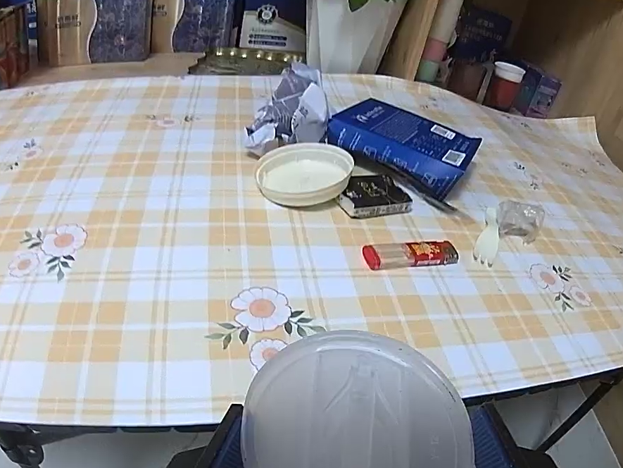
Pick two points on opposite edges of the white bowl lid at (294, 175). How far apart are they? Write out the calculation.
Actual size ≈ 9.1 cm
Edges: (255, 175), (350, 175)
Apparent size = 350 - 255 = 95 px
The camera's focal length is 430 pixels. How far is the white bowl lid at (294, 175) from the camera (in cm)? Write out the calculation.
Distance from the camera = focal length · actual size / apparent size = 430 · 9.1 / 95 = 41.2 cm
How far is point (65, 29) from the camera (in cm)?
57.2
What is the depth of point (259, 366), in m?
0.253
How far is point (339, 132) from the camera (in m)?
0.428
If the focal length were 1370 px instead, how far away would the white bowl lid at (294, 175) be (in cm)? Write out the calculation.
Distance from the camera = focal length · actual size / apparent size = 1370 · 9.1 / 95 = 131.2 cm
